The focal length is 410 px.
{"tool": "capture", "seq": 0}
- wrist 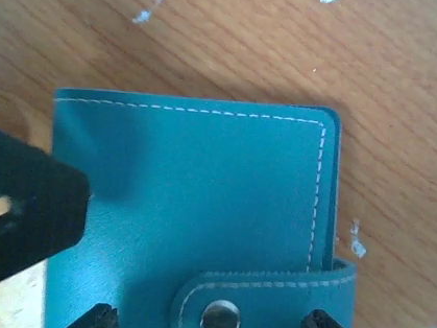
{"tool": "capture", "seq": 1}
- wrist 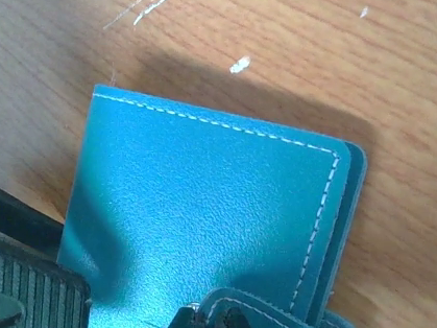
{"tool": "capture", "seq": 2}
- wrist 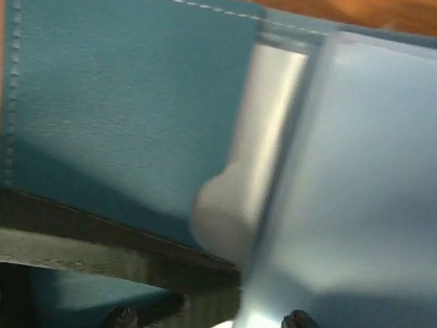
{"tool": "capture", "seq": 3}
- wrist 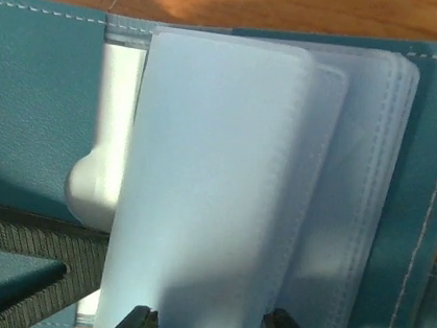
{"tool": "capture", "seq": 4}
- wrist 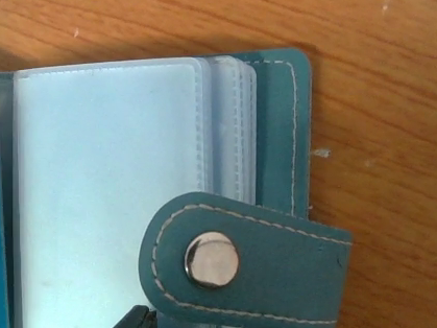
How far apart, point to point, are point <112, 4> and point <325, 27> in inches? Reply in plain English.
The distance is about 2.3 in.
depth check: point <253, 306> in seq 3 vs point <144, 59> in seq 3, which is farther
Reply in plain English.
I think point <144, 59> in seq 3.
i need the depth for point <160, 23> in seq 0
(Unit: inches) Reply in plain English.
It's 4.7 in away.
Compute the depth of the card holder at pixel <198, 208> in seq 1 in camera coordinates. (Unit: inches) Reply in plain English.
The depth is 3.9 in.
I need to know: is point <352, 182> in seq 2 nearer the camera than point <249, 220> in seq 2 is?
yes
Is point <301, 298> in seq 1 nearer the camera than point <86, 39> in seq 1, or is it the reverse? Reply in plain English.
Point <301, 298> in seq 1 is closer to the camera.
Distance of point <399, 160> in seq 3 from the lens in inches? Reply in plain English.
It's about 3.3 in away.
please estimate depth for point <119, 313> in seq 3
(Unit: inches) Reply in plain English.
I'd say 4.0 in.
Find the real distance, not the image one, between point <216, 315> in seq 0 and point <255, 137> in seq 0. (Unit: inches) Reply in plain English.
Around 1.7 in, point to point.
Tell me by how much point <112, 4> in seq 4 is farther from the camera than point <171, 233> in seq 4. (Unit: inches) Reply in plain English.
Estimated 1.8 in.
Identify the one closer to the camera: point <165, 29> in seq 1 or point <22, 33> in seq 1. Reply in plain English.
Point <165, 29> in seq 1, I think.
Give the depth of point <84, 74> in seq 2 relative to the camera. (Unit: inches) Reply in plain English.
It's about 3.7 in away.
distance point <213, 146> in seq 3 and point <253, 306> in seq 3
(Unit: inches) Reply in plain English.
They're about 1.3 in apart.
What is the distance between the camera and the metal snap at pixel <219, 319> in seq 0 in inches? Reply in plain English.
About 3.8 in from the camera.
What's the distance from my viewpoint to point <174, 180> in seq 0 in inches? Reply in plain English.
Its depth is about 3.9 in.
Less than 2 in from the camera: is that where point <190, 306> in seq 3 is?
no
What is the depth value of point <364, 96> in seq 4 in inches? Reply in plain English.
3.7 in.
